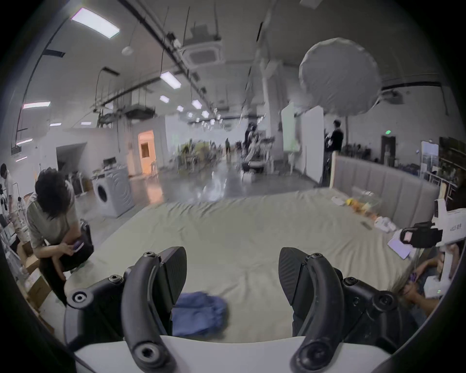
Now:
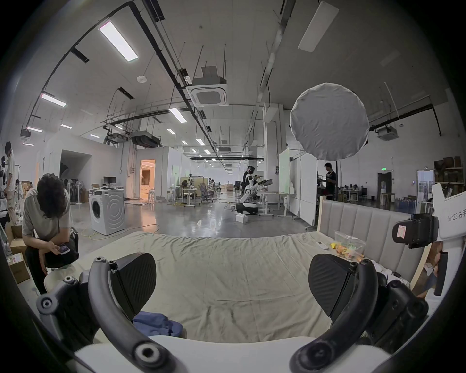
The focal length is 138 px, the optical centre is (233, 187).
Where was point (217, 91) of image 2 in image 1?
[211, 49]
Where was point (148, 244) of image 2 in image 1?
[164, 215]
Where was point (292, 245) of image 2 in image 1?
[309, 202]
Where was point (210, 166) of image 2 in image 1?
[209, 129]
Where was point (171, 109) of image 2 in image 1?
[163, 75]
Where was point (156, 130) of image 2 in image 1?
[149, 101]
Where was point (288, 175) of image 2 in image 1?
[293, 132]
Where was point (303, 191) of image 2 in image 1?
[308, 148]
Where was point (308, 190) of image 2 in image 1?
[314, 146]
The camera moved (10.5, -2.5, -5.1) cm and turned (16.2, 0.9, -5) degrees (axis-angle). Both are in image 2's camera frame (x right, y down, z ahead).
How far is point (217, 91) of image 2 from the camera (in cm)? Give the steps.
In image 1: (211, 49)
Lens distortion: too large to triangulate
Estimated depth ≈ 287.9 cm
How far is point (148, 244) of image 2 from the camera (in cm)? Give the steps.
In image 1: (164, 215)
Lens distortion: too large to triangulate
Estimated depth ≈ 94.4 cm
